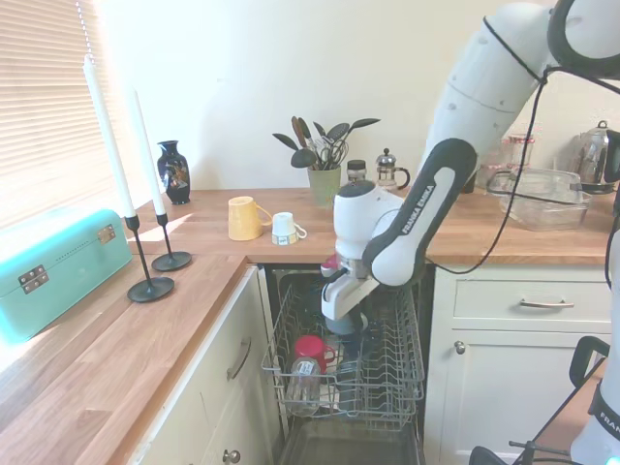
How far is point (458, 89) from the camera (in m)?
0.536
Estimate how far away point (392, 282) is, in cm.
62.7
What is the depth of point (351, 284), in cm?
75.9
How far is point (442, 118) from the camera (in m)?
0.550
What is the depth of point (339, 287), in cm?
74.0
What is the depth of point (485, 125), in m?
0.526
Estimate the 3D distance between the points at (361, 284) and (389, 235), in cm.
21.7
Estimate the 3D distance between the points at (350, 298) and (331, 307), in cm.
5.0
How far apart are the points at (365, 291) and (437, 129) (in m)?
0.378
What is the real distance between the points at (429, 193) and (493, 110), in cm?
13.5
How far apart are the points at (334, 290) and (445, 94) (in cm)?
38.8
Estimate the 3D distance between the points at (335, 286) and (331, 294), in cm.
1.9
